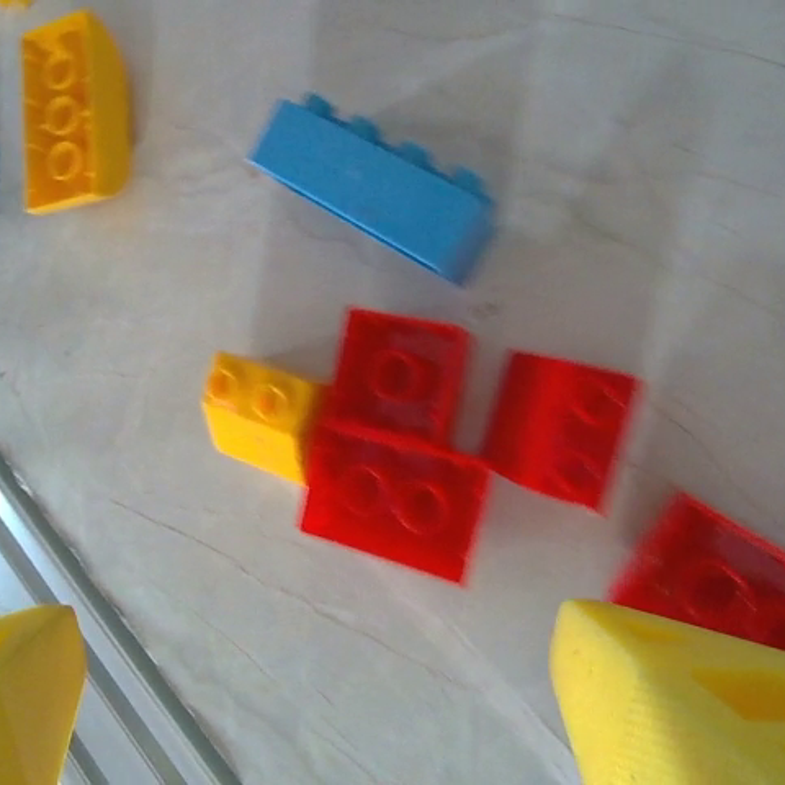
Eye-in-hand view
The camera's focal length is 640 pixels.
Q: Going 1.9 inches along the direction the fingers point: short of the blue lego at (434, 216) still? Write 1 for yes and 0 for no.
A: 1
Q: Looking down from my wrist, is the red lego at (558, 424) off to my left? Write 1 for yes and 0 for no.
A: 0
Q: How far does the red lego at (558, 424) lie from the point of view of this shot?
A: 5.7 inches
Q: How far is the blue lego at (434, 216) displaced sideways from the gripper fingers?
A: 1.2 inches right
